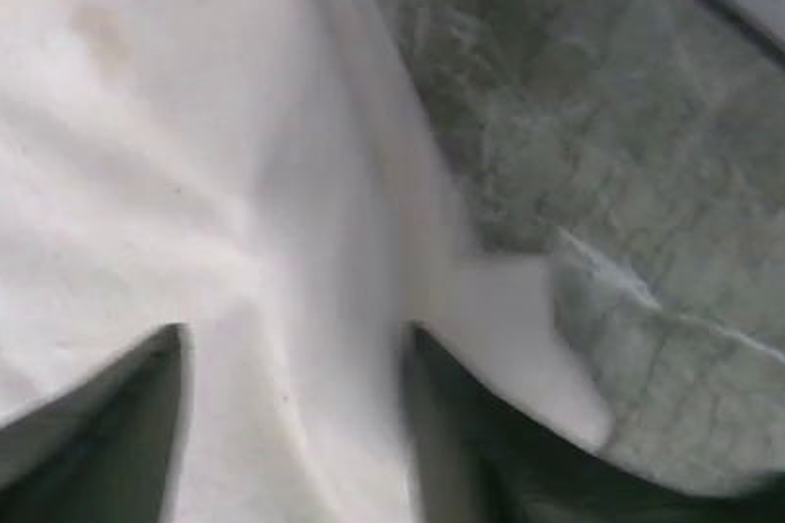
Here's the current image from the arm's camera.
The cloth located at (x=61, y=90): how far in front of the fingers, along the direction the hand points? Tell me briefly. Estimated 5.4 centimetres.
Is the gripper to the left of the cloth located at (x=61, y=90) in the image? No.
